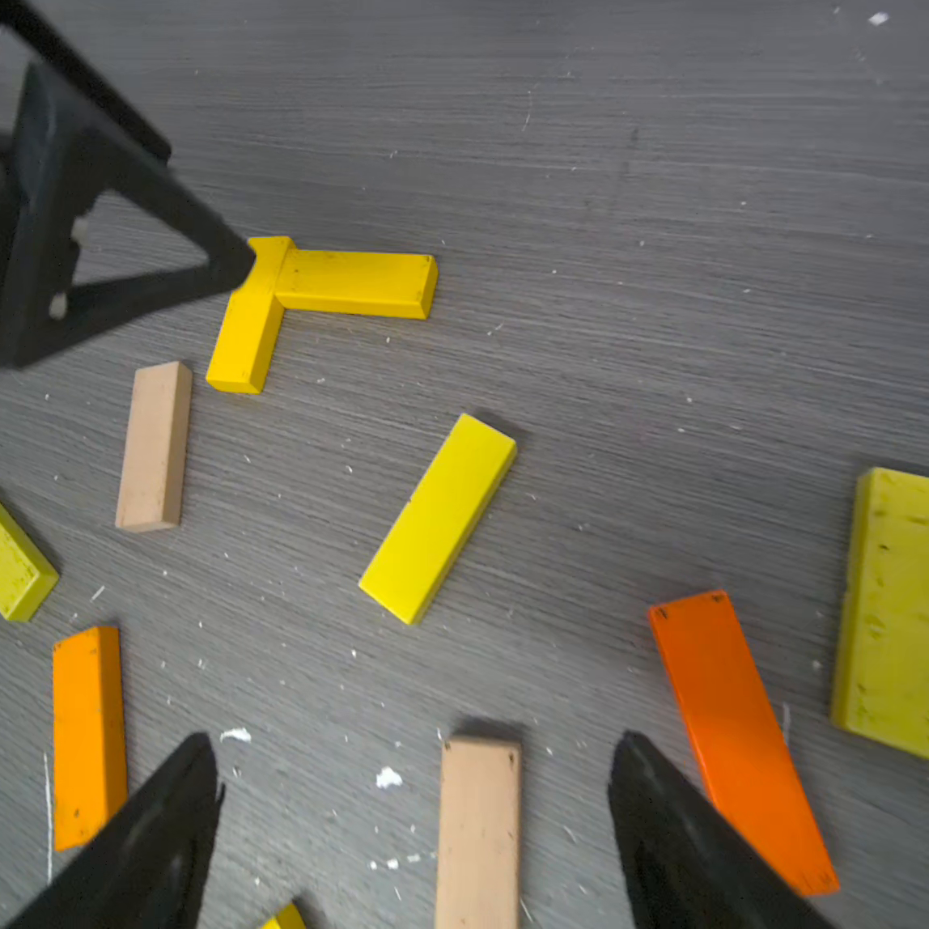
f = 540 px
Query: Checking alignment with the tan block at pixel (478, 825): does the arm go left or right? Reply in plain English.
Result: Looks like right.
Query: What's the camera's distance to the tan block at pixel (478, 825) in cm? Reply in plain English.
Result: 20.1 cm or so.
Query: In the tool frame, what's the up-or-down component of the offset to the tan block at pixel (478, 825) from the tool axis in cm? Reply in plain English.
Result: That's 11.9 cm down, gripper frame.
